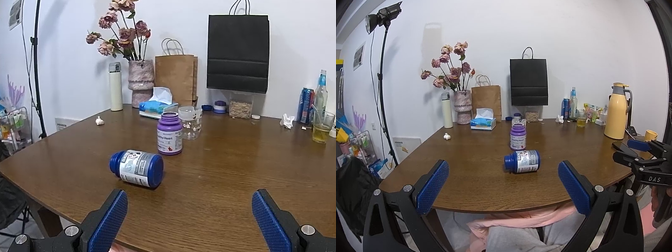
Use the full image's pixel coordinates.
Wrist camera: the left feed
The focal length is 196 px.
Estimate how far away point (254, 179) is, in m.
0.39
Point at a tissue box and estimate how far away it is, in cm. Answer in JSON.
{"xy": [158, 107], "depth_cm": 75.1}
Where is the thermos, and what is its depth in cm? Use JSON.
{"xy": [116, 87], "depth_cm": 85.5}
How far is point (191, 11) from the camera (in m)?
0.79
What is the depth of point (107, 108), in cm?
112.8
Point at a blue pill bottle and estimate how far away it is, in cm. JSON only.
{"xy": [137, 168], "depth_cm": 33.2}
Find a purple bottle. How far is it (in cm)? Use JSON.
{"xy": [170, 134], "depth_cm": 46.2}
